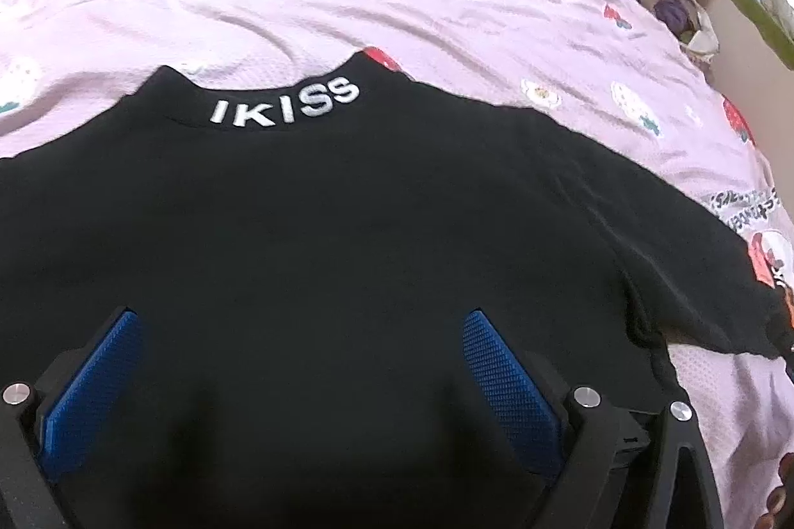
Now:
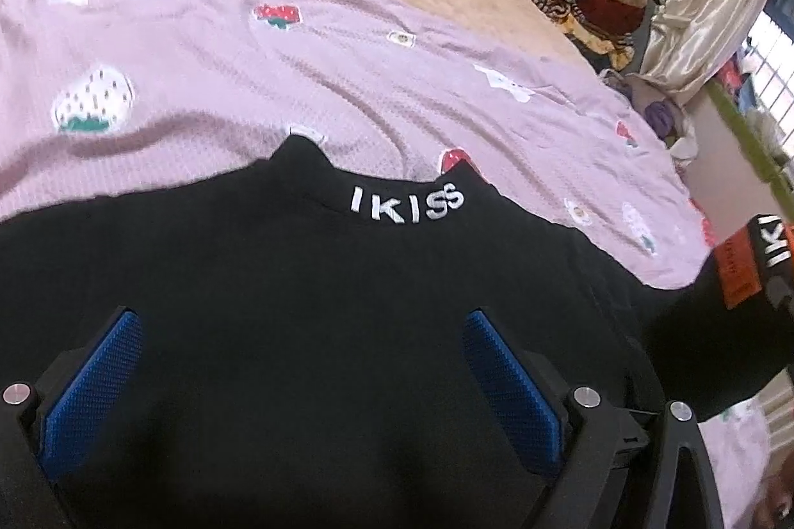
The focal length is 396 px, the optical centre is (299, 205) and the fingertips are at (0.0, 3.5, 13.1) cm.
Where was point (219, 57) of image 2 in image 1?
[123, 23]
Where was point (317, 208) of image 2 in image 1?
[175, 127]
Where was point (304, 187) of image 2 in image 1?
[166, 112]
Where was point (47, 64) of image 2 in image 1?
out of view
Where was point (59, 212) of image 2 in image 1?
out of view
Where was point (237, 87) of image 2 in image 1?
[134, 43]
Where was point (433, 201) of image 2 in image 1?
[307, 97]
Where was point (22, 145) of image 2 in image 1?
out of view
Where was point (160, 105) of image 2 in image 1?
[56, 76]
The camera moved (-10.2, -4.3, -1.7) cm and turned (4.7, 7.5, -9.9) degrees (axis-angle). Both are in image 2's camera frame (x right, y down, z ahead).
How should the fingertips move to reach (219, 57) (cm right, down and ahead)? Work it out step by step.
In image 1: (123, 23)
Lens distortion: too large to triangulate
Depth ≈ 31.2 cm
Right of the camera ≈ -6.7 cm
Down from the camera ≈ -12.5 cm
Offset = (right, down, depth) - fingertips = (-6.7, -12.5, 31.2) - (0.0, 3.5, 13.1) = (-6.7, -16.0, 18.1) cm
Would closing now pinch that exact spot? no
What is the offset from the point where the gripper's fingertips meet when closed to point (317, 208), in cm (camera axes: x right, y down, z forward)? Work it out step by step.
In image 1: (175, 127)
Lens distortion: small
With the camera's turn undone = (175, 127) rotated by (-4.7, -7.5, 9.9) degrees = (131, 132)
Shift in x = 131 - 317 = -186 px
Pixels from centre = 131 - 299 = -168 px
Depth = (focal length * move right - pixels from centre * move ahead) / shift = (396 * (-10.2) - (-168) * (-1.7)) / (-186) = (-4039.2 - 285.6) / (-186) = -4324.8 / (-186) = 23.3 cm
Right of the camera = (x - centre x) * depth / focal length = (317 - 299) * 23.3 / 396 = 1.1 cm
Down from the camera = (y - centre y) * depth / focal length = (208 - 205) * 23.3 / 396 = 0.2 cm
Offset = (right, down, depth) - fingertips = (1.1, 0.2, 23.3) - (0.0, 3.5, 13.1) = (1.1, -3.3, 10.2) cm
Would closing now pinch that exact spot? no
